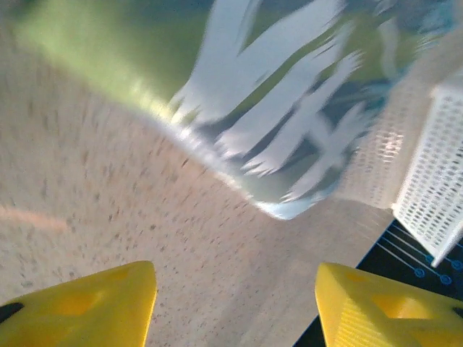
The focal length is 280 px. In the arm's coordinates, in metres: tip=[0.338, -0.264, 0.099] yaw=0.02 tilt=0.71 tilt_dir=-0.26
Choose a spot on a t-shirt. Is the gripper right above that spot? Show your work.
T-shirt: at (282, 123)
Where the gripper would land: (131, 160)
Offset right in the picture ~ 0.074 m
Offset up in the picture ~ 0.012 m
Picture right, in the arm's axes = (cos(yaw), sin(yaw)) = (cos(0.02), sin(0.02)) = (1.000, 0.020)
Picture up, in the arm's axes = (-sin(yaw), cos(yaw)) = (-0.020, 1.000)
Move = offset right * picture right + offset up * picture up = 0.074 * (1.000, 0.020) + 0.012 * (-0.020, 1.000) = (0.074, 0.013) m
New position = tip + move = (0.338, -0.264) + (0.074, 0.013) = (0.412, -0.251) m
Distance to move = sqrt(0.074**2 + 0.013**2) = 0.075 m
Lined up (within 0.02 m)? 0.075 >= 0.02, so no
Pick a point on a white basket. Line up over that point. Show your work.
White basket: at (434, 188)
Where the gripper would land: (131, 160)
Offset right in the picture ~ 0.400 m
Offset up in the picture ~ -0.190 m
Picture right, in the arm's axes = (cos(yaw), sin(yaw)) = (cos(0.02), sin(0.02)) = (1.000, 0.020)
Picture up, in the arm's axes = (-sin(yaw), cos(yaw)) = (-0.020, 1.000)
Move = offset right * picture right + offset up * picture up = 0.400 * (1.000, 0.020) + (-0.190) * (-0.020, 1.000) = (0.404, -0.182) m
New position = tip + move = (0.338, -0.264) + (0.404, -0.182) = (0.742, -0.446) m
Distance to move = sqrt(0.404**2 + (-0.182)**2) = 0.443 m
Lined up before moving (within 0.02 m)? 0.443 >= 0.02, so no
